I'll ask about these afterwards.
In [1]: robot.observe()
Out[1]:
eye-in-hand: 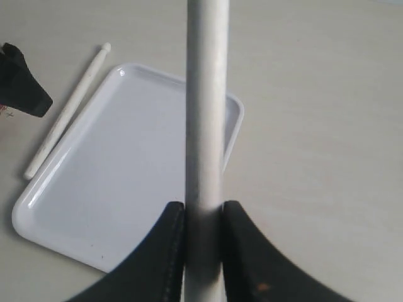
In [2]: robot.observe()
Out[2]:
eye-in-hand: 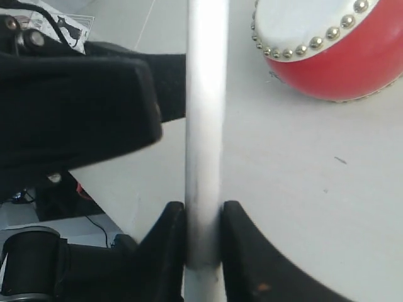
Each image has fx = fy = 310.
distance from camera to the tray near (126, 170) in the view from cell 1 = 36.3 cm
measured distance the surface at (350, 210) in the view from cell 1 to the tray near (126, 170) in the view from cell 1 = 26.4 cm
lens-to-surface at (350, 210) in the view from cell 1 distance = 36.3 cm
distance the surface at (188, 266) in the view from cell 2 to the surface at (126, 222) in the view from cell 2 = 49.2 cm
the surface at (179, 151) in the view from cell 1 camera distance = 38.1 cm
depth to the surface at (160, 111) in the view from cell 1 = 41.0 cm
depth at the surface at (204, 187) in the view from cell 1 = 10.6 cm
